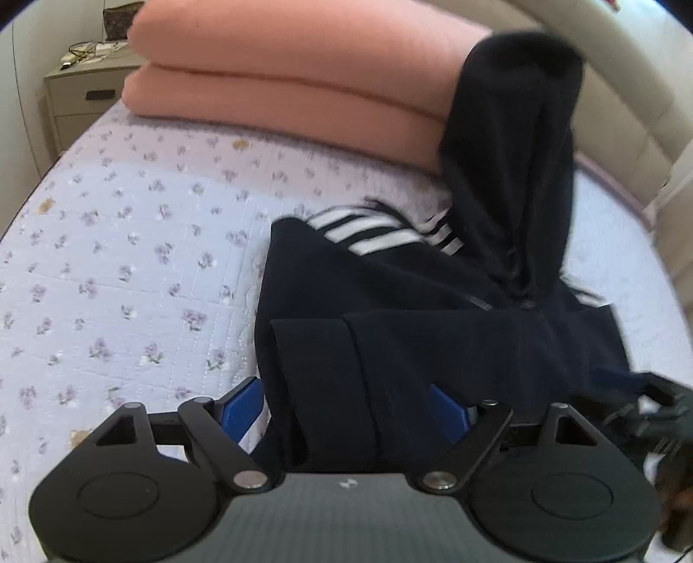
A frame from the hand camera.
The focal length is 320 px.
how far is it the dark navy hooded jacket at column 412, row 312 to point column 539, row 290
Report lengths in centimeters.
=> About 20.5 cm
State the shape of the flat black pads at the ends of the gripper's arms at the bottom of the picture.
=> They are round, like discs.
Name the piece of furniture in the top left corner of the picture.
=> A small cabinet with drawers
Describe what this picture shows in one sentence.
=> A gripper is positioned over a dark hooded garment with white stripes, partly folded on a bed with a floral cover, with folded peach-colored bedding behind it.
